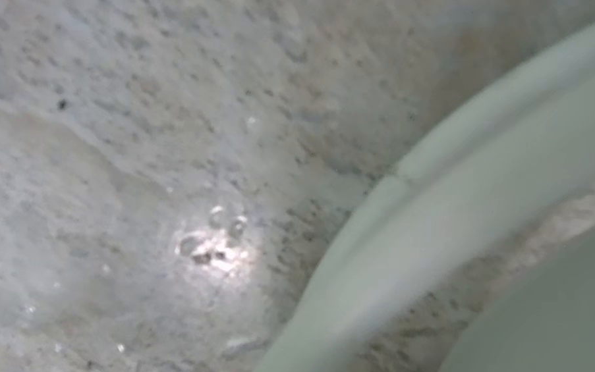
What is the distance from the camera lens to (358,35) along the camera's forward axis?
6.7 cm

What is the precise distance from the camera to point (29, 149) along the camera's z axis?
0.274ft

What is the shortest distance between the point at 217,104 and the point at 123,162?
20mm

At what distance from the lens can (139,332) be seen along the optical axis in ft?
0.30

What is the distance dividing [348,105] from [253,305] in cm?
3.9

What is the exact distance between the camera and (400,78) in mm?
67

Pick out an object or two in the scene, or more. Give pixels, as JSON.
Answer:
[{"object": "white headband", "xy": [352, 261]}]

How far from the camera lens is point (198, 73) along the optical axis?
7.4cm

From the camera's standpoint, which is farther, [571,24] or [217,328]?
[217,328]

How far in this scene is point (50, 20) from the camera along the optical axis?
2.99 inches

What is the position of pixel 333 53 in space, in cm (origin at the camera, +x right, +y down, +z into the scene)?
(0.6, -1.8, 6.8)

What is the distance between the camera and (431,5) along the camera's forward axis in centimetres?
6.4

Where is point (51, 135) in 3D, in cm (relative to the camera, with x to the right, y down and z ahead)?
(-4.0, -0.7, 8.2)

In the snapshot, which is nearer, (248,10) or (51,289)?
(248,10)

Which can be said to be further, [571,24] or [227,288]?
[227,288]

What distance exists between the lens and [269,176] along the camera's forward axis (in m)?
0.08

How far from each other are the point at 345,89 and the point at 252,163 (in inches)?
0.76

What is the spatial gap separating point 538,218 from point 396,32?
0.04 m
